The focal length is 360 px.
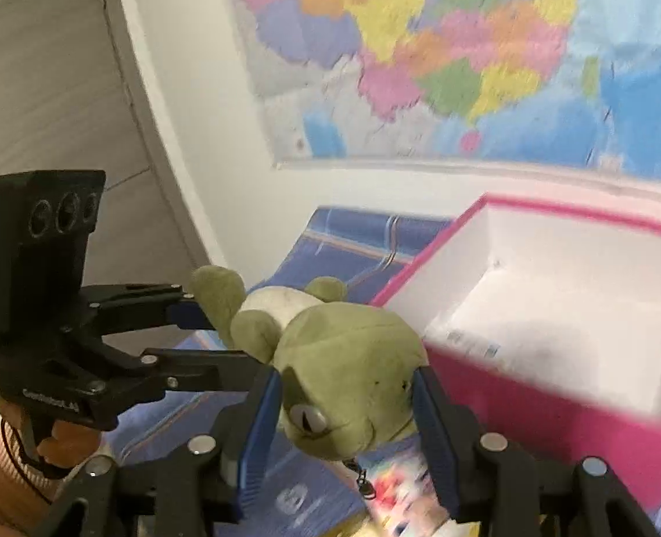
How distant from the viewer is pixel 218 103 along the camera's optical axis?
2.823 ft

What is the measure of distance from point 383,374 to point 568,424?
0.154m

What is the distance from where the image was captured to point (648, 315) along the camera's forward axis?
0.891ft

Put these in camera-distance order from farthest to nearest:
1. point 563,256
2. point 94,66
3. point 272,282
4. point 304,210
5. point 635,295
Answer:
point 94,66 → point 304,210 → point 272,282 → point 563,256 → point 635,295

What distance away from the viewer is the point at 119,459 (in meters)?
0.345

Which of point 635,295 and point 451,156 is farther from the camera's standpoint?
point 451,156

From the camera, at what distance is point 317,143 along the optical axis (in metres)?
0.653

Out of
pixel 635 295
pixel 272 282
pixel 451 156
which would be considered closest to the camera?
pixel 635 295

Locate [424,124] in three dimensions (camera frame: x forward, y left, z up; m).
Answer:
(0.454, -0.127, 0.199)

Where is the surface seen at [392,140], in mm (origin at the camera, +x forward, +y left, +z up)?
(514, -92, 195)

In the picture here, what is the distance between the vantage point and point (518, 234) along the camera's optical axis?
1.285 feet

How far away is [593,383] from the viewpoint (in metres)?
0.256

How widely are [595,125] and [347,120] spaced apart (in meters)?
0.388

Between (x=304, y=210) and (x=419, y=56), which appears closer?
(x=419, y=56)

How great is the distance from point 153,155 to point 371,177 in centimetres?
100.8

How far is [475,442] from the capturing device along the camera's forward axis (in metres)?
0.072

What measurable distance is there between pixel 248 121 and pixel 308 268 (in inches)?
16.85

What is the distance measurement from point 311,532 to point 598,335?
0.334 m

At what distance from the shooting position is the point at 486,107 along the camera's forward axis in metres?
0.372

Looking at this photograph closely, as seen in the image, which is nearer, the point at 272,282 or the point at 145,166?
the point at 272,282

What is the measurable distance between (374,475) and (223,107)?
0.899 metres

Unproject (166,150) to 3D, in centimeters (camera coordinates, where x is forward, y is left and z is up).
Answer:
(123.4, 63.6, 46.2)

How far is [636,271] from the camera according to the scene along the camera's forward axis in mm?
280
